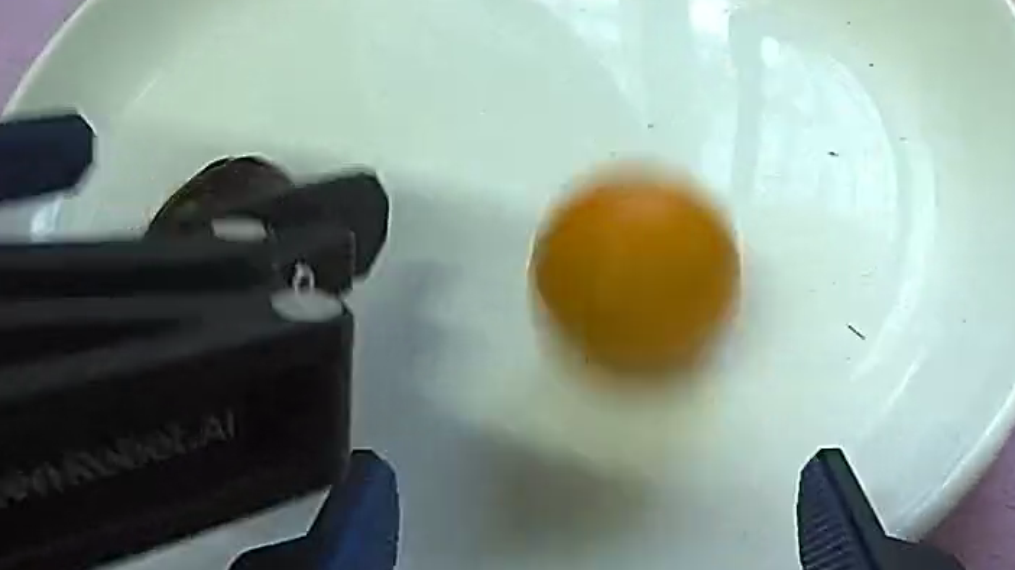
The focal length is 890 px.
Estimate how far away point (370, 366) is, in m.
0.182
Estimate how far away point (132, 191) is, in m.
0.214
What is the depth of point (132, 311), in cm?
7.9
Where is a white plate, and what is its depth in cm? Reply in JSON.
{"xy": [495, 5], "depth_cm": 24.4}
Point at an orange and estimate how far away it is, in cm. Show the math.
Position in the image: (632, 266)
Endpoints: (566, 198), (710, 342)
Apparent span = √((710 - 566)² + (342 - 198)²) = 204 px
Physical span ≈ 3.8 cm
Distance = focal length × physical span / apparent span = 890 × 3.8 / 204 = 16.6 cm
